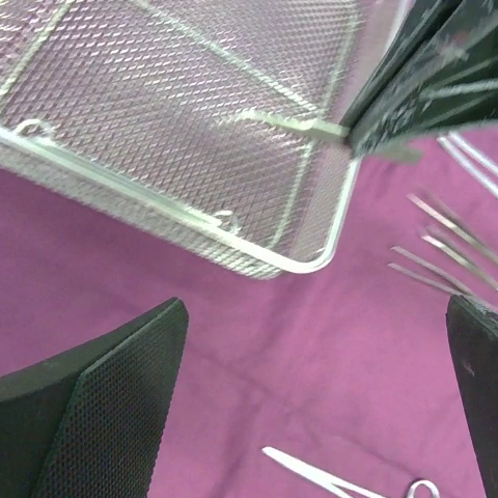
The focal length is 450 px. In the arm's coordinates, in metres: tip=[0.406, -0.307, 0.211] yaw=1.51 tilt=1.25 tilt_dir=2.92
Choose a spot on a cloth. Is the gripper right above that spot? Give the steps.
Cloth: at (10, 274)
Going straight down, the gripper lands at: (199, 359)
Offset right in the picture ~ -0.120 m
Offset up in the picture ~ 0.043 m
Picture right, in the arm's axes = (cos(yaw), sin(yaw)) = (cos(1.51), sin(1.51)) = (0.061, 0.998)
Picture up, in the arm's axes = (-sin(yaw), cos(yaw)) = (-0.998, 0.061)
Move = offset right * picture right + offset up * picture up = -0.120 * (0.061, 0.998) + 0.043 * (-0.998, 0.061) = (-0.050, -0.117) m
New position = tip + move = (0.406, -0.307) + (-0.050, -0.117) = (0.356, -0.424) m
Length of the move = sqrt((-0.050)**2 + (-0.117)**2) = 0.127 m
Lined up (within 0.02 m)? 0.127 >= 0.02, so no
